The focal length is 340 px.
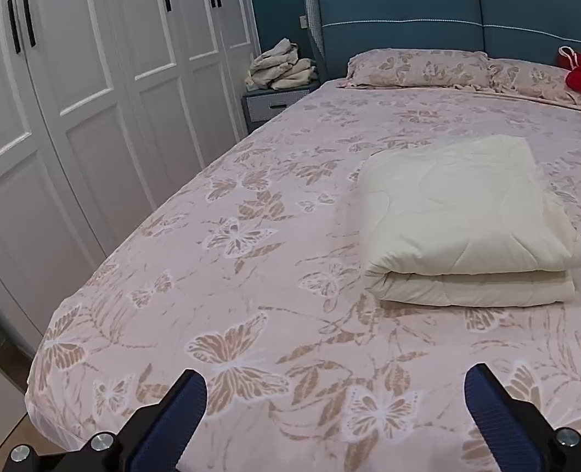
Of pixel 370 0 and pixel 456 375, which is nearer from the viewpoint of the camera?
pixel 456 375

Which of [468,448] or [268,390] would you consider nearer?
[468,448]

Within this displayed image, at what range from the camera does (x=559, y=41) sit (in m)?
1.148

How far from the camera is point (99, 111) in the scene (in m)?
1.068

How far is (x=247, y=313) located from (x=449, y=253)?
0.773 feet

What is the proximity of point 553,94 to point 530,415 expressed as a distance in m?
1.629

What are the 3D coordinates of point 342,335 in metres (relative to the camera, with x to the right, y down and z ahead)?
(0.053, 0.104, 0.339)

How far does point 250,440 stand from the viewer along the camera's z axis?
0.833ft

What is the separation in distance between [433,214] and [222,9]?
196.4 cm

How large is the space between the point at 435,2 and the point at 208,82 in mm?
1296

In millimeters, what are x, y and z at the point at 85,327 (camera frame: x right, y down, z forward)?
(-303, 121, 415)

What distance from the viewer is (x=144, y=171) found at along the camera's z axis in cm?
132.7

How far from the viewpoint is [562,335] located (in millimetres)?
263

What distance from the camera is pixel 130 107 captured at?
3.971ft

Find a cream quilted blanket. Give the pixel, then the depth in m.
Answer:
(460, 223), 0.307 m

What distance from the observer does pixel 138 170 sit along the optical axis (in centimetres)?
129.7

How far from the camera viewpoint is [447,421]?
230mm

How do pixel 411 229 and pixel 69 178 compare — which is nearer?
pixel 411 229

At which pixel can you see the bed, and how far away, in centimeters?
(279,300), 40.0 centimeters
